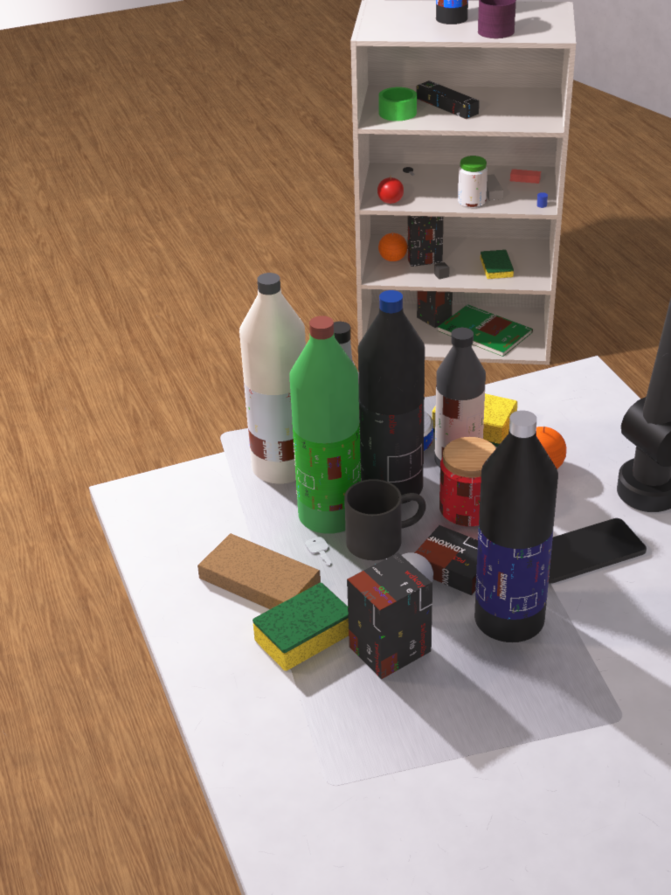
What distance separates the box near <256, 572> from the camera? Roughly is fine.
~171 cm.
The mug near <377, 528> to the box near <256, 572>, how far? Roughly is fine.
~17 cm.
Looking from the camera, how much further away is point <114, 360> than the mug near <377, 528>? Roughly is fine.
~190 cm.
